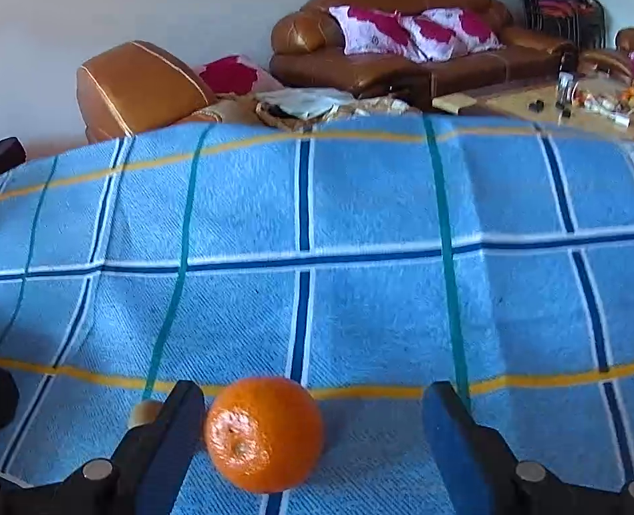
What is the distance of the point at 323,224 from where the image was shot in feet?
0.756

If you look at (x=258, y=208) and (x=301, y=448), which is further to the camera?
(x=258, y=208)

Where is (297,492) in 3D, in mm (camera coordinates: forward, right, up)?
(145, -8, -94)

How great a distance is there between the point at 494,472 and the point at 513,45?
126.28 inches

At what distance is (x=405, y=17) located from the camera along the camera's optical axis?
2.146 meters

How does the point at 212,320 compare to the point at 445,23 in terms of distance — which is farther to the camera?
the point at 445,23

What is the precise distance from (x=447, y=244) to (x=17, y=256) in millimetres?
330

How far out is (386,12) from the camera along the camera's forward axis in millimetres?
2258

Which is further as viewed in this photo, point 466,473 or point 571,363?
point 571,363

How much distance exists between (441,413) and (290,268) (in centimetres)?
14.4

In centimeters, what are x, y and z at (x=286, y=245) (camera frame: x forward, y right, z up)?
(23.3, -1.7, 0.7)

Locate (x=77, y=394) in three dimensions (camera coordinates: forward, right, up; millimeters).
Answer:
(194, -135, -76)

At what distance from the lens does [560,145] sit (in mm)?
222

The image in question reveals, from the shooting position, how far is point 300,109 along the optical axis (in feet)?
4.341

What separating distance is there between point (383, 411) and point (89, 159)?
292 mm

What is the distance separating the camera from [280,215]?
0.238 metres

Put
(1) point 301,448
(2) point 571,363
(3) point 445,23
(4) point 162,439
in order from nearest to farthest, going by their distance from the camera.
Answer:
(4) point 162,439 < (1) point 301,448 < (2) point 571,363 < (3) point 445,23

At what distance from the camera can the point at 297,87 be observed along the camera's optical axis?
214.3cm

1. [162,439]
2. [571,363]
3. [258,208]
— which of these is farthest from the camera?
[258,208]

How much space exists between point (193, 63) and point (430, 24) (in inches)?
57.50

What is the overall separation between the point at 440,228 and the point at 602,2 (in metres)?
4.132

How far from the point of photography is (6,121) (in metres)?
1.753

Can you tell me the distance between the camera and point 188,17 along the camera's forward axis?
2.044m
